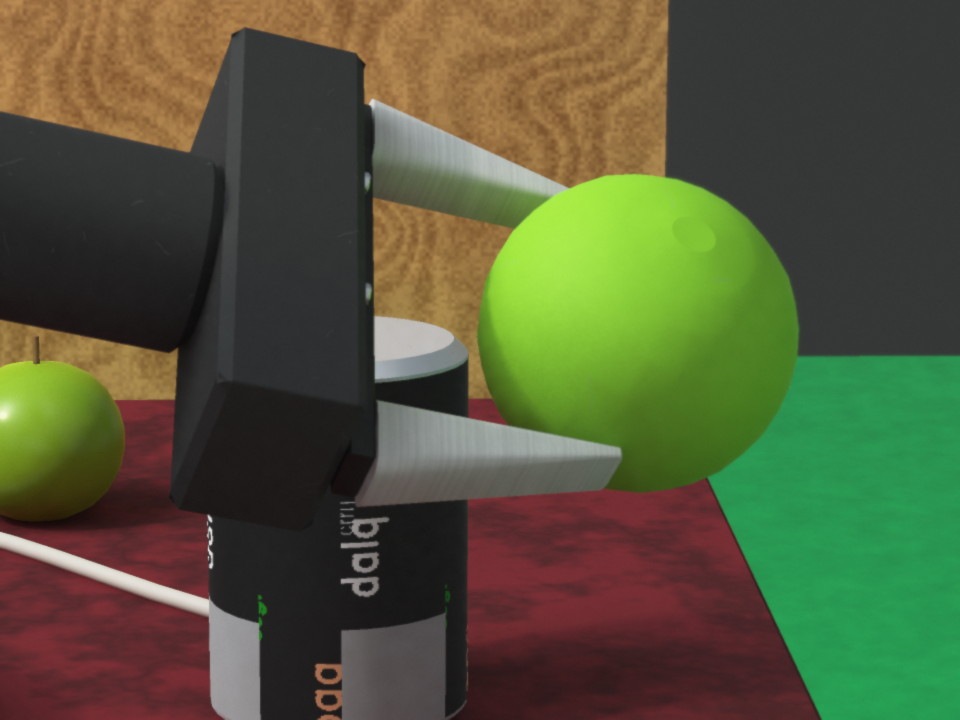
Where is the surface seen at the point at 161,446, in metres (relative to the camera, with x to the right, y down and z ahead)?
(-0.128, 0.035, 1.086)

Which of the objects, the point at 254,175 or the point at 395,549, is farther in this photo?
the point at 395,549

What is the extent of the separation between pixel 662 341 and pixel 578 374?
2.0 centimetres

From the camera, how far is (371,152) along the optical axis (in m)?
0.623

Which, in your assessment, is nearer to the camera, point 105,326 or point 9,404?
point 105,326

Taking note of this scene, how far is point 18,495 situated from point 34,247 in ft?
1.318

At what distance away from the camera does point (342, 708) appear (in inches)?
29.16

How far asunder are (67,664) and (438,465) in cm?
28.6

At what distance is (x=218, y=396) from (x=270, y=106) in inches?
3.24

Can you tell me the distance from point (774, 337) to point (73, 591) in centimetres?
36.7

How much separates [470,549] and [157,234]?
1.283ft

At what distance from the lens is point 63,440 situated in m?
0.948

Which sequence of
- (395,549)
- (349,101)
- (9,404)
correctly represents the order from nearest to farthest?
(349,101) < (395,549) < (9,404)

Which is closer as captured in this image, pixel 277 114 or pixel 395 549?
pixel 277 114

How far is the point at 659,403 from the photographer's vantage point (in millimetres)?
584

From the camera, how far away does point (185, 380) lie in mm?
582

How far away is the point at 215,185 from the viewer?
1.896 ft

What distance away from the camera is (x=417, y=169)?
62.7 cm

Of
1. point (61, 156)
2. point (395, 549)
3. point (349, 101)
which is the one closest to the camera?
point (61, 156)

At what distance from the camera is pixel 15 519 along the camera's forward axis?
0.971 metres

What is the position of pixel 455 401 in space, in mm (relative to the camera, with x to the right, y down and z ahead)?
(-7, 11, 744)

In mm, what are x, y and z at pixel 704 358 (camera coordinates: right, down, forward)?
(49, 0, 583)

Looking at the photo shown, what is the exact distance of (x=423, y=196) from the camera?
633mm
